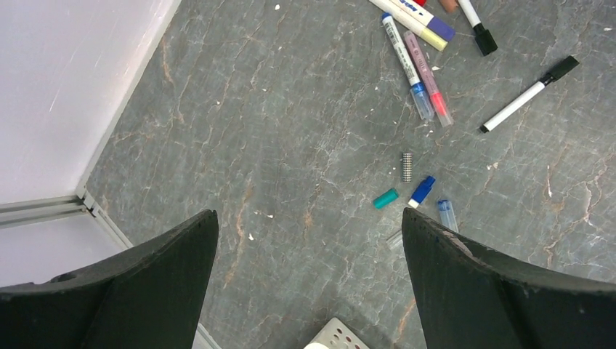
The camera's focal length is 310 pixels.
**Between the surface at (529, 62) and the small metal spring seen at (407, 167), how far is it? (Unit: inches)
Don't guess: give "None" if it isn't shown.**
Roughly 6.5 in.

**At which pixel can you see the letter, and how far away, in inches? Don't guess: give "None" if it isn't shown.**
None

**Find the real distance, not the image one, between the teal cap seen at (386, 197) and the surface at (332, 294). (Unit: inches)
Don't guess: give "None" if it isn't shown.**
Straight line: 6.1 in.

